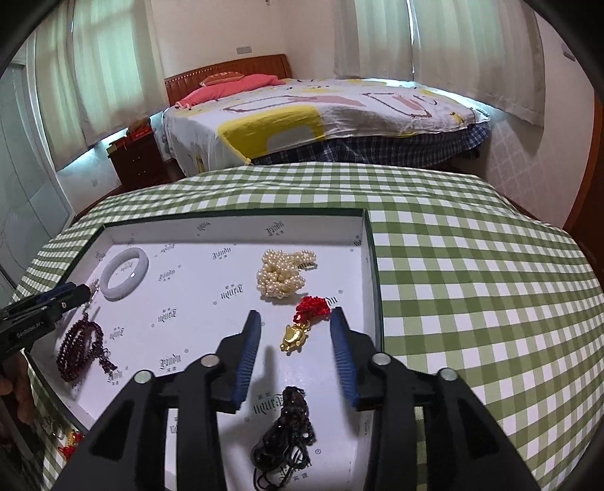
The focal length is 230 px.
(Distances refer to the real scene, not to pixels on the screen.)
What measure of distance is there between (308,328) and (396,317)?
0.06 m

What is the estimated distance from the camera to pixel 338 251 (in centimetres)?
19.3

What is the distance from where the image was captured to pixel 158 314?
16.7 centimetres

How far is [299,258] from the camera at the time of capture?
0.591 feet

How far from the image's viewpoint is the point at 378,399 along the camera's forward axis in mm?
60

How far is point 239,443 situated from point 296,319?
0.09m

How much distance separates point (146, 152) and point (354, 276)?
215.0cm

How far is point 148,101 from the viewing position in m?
1.47

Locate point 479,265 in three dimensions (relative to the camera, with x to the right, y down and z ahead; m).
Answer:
(0.171, 0.006, 0.164)

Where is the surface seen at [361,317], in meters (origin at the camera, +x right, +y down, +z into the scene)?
(0.045, 0.039, 0.148)

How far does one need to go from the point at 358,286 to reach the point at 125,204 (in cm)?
42.3

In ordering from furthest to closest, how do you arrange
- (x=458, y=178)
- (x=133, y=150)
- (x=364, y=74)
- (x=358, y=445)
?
(x=133, y=150) → (x=364, y=74) → (x=458, y=178) → (x=358, y=445)

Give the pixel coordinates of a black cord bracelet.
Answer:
[290, 427]

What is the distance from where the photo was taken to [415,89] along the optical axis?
3.118 ft

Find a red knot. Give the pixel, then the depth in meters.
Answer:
(312, 308), 0.148 meters

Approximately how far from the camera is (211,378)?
6.7 cm

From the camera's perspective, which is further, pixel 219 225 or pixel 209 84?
pixel 209 84

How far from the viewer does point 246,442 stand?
9.8cm
